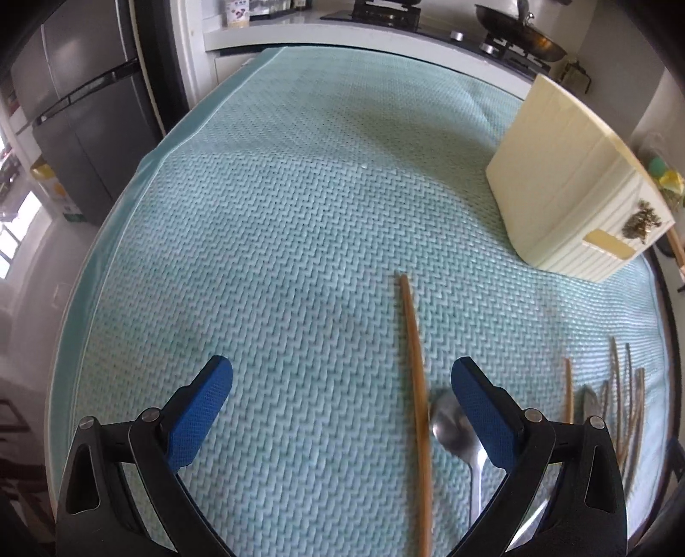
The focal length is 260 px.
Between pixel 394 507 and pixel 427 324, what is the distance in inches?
4.28

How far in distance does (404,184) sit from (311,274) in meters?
0.110

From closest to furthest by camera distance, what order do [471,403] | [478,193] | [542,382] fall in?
[471,403], [542,382], [478,193]

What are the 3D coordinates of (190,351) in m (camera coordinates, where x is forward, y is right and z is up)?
(0.128, -0.085, -0.038)

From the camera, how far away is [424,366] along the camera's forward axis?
13.8 centimetres

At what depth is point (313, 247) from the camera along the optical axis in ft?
0.540

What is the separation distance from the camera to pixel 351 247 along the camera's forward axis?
0.549ft

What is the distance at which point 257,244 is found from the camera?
0.162 m

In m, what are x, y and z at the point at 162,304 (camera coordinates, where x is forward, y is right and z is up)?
(0.138, -0.112, -0.013)

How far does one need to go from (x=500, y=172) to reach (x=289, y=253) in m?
0.198

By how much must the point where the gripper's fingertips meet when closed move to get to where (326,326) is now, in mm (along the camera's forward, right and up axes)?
(13, -8, 12)

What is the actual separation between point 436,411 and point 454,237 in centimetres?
12.1

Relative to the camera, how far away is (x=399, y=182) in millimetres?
199

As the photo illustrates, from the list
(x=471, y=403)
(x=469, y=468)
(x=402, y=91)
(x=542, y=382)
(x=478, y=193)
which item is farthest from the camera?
(x=402, y=91)

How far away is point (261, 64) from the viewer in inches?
12.68

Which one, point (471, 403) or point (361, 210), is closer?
point (471, 403)

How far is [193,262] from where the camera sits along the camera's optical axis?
0.152 meters

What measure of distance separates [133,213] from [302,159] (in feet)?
0.497

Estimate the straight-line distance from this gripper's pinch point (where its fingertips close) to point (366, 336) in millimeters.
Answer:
20

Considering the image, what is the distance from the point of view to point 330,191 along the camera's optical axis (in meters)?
0.186

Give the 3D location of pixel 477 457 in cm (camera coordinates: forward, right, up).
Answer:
(10.8, 7.5, -9.6)

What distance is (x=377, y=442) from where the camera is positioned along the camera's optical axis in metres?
0.118

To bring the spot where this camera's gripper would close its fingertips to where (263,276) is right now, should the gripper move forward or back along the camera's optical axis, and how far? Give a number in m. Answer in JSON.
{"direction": "forward", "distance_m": 0.022}

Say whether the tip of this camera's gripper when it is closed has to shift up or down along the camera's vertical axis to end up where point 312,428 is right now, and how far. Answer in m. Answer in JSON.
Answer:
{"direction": "down", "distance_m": 0.038}

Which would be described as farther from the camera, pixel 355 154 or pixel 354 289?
pixel 355 154

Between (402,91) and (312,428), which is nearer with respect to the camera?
(312,428)

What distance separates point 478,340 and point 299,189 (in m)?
0.161
